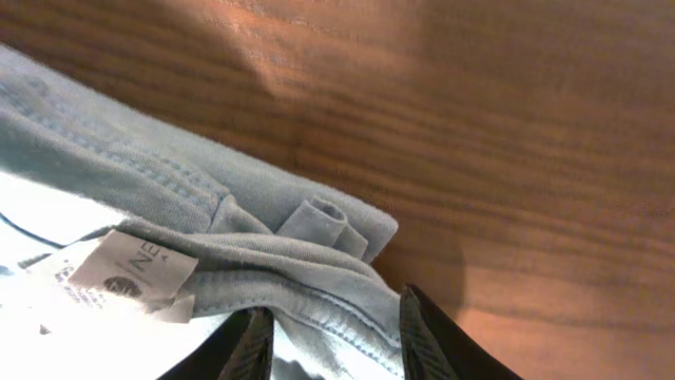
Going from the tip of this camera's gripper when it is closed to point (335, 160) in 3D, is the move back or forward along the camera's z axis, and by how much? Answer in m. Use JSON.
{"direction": "forward", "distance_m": 0.022}

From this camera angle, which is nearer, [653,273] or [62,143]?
[62,143]

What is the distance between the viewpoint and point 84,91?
0.338ft

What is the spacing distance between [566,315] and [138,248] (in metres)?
0.156

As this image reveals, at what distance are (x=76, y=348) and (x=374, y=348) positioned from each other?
0.097 metres

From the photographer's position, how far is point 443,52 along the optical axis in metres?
0.116

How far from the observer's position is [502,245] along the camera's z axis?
0.128 metres

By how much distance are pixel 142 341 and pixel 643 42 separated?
0.653 ft

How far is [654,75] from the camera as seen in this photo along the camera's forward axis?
124 mm

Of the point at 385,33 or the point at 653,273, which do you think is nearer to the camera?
the point at 385,33

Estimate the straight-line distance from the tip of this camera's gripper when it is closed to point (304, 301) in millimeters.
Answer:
12

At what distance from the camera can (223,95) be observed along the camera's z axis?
111 millimetres

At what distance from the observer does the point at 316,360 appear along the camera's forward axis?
10.9 cm

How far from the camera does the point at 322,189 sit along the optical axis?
11.2 centimetres

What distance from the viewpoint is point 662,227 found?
0.440 ft

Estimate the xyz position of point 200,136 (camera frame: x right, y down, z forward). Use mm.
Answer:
(-44, -17, 112)

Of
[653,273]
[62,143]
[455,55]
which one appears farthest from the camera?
[653,273]

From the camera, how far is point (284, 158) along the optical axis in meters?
0.115

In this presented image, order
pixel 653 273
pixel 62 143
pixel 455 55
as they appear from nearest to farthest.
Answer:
1. pixel 62 143
2. pixel 455 55
3. pixel 653 273

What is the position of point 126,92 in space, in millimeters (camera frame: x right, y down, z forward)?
(-66, -30, 108)

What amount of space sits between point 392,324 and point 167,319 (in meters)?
0.066

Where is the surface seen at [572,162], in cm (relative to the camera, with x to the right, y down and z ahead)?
(8.8, -1.0, 12.6)

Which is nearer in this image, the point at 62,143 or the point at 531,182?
the point at 62,143

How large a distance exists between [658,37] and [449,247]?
0.106m

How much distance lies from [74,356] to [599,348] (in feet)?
0.647

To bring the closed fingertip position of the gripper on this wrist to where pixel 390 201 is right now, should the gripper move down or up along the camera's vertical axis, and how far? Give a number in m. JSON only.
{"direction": "up", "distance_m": 0.030}

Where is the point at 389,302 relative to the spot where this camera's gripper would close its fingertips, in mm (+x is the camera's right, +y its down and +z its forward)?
(17, 0, 11)
